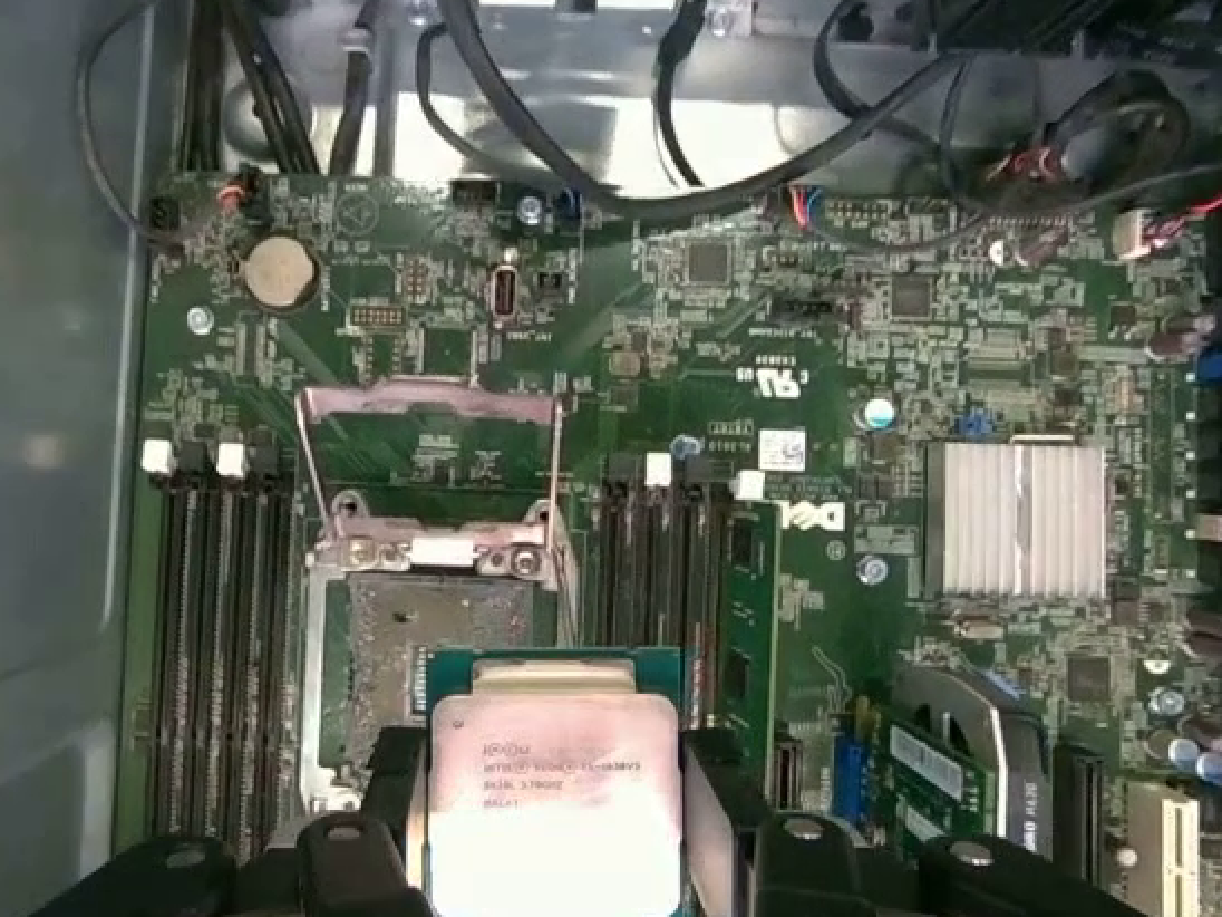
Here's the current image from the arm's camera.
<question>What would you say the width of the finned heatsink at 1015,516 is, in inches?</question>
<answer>roughly 1.9 inches</answer>
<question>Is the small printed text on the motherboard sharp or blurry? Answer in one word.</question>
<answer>Blurry</answer>
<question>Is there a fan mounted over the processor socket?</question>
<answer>No, there is no fan mounted over the processor socket.</answer>
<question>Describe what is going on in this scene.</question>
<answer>A black gripper is holding a processor above a green motherboard inside a metal computer case. The metal frame over the processor socket is swung open, with memory slots on both sides of it. Dark cables run across the top of the case, and a silver finned heatsink sits to the right.</answer>
